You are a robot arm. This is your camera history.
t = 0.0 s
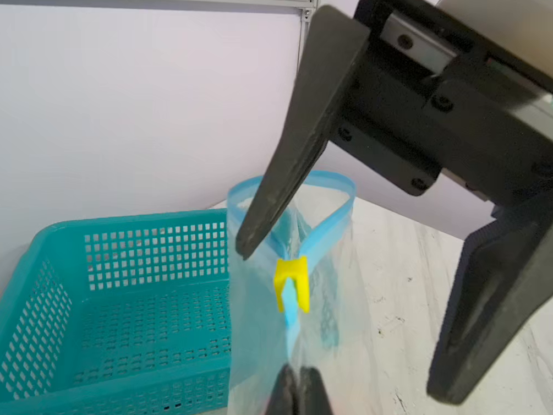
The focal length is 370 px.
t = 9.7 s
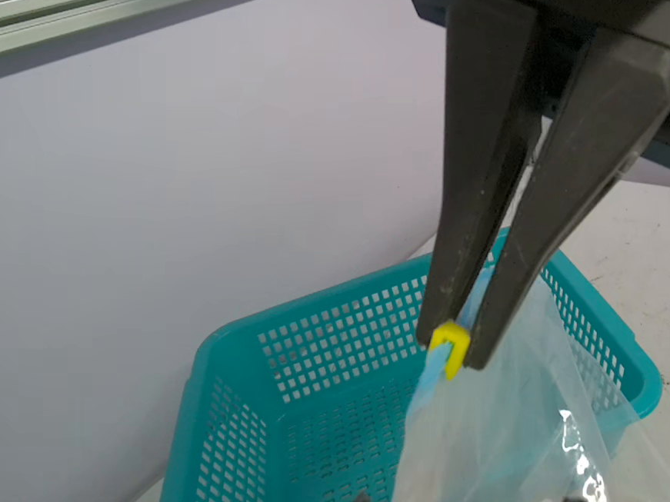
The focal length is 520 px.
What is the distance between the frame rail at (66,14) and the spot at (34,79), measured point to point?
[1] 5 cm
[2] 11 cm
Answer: [1] 5 cm
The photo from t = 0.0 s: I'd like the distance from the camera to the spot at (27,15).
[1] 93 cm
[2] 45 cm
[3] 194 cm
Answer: [2] 45 cm
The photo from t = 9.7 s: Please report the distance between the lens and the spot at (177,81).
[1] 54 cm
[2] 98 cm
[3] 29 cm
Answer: [1] 54 cm
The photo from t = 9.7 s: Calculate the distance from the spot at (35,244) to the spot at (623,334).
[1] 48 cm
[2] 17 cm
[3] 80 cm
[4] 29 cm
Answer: [1] 48 cm
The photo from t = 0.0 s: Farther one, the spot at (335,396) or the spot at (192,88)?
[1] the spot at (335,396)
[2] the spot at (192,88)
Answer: [2] the spot at (192,88)
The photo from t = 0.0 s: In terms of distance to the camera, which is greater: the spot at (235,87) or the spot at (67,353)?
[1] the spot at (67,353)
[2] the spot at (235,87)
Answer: [2] the spot at (235,87)
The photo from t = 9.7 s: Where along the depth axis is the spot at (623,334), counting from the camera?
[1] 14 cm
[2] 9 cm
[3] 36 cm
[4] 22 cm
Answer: [3] 36 cm
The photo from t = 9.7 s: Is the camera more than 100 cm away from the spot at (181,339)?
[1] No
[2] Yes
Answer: [1] No
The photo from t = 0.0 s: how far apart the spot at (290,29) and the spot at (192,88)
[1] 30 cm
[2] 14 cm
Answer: [1] 30 cm
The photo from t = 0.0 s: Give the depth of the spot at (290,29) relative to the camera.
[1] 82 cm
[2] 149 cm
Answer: [1] 82 cm
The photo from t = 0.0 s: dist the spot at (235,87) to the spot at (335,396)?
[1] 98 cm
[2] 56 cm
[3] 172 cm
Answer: [2] 56 cm
